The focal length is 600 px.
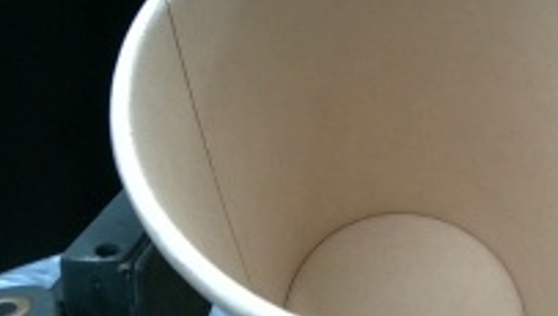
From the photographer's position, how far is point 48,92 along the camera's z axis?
4.093 feet

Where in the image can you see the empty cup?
(438, 158)

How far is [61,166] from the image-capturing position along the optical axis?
1310 millimetres

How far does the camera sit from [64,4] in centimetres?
121.2

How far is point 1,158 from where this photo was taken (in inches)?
48.85

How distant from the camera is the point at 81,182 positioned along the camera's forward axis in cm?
134.2

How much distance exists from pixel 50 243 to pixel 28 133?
9.82 inches

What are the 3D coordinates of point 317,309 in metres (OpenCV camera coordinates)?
(0.010, 0.037, 0.149)

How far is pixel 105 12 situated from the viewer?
1.259 metres

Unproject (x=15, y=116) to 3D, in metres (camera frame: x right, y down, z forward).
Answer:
(-0.503, -0.081, 1.229)

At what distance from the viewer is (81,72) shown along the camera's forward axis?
127.1 cm

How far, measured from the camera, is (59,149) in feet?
4.257

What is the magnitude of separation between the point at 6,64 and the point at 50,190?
276 millimetres
